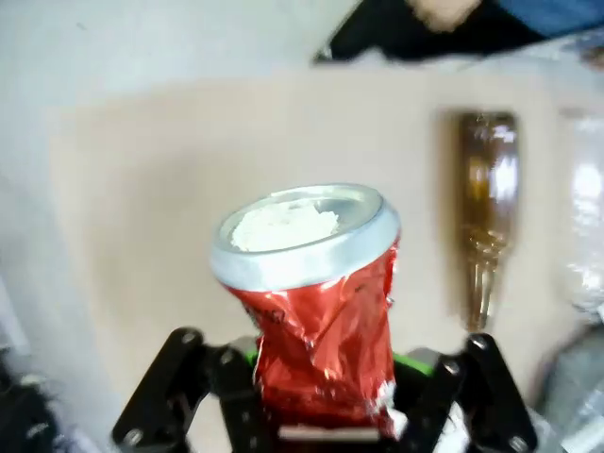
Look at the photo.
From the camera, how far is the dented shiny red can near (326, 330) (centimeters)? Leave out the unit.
8.8
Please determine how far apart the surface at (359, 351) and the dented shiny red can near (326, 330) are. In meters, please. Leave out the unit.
0.013
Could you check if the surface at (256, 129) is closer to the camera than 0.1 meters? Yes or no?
No
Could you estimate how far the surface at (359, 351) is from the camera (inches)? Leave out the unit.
3.7
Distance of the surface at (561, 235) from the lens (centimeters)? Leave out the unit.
32.6
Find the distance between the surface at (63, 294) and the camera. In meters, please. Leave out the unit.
0.223
